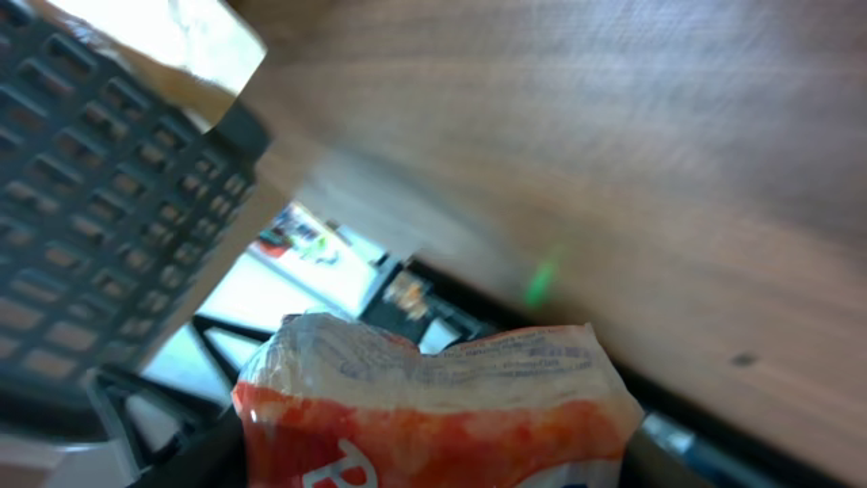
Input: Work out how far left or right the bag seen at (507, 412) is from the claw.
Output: 1.2 centimeters to the right.
